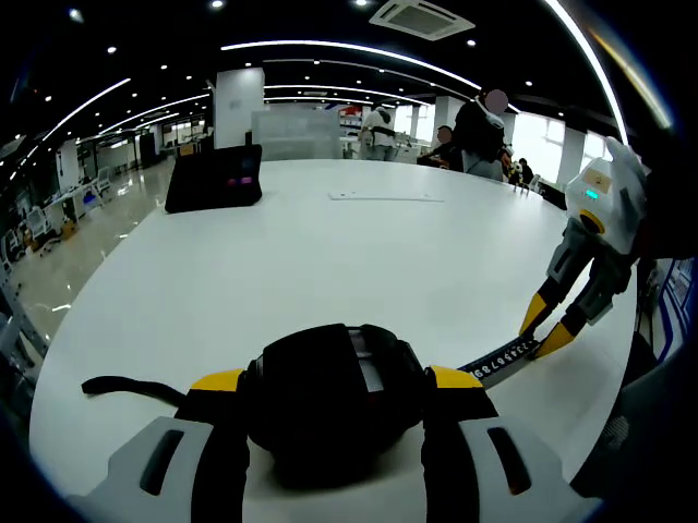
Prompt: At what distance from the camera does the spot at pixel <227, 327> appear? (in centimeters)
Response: 18.7 cm

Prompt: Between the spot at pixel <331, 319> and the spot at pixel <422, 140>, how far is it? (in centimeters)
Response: 669.6 cm

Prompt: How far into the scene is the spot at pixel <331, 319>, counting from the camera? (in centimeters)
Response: 20.8 cm

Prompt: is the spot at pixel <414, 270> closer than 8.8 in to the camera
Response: no

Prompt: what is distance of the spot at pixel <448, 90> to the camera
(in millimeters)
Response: 4467 mm

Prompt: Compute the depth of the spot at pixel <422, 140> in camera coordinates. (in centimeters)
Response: 546.5 cm

